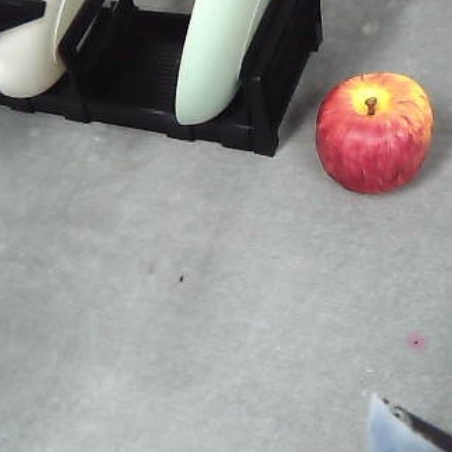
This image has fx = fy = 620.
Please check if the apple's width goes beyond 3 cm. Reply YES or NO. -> YES
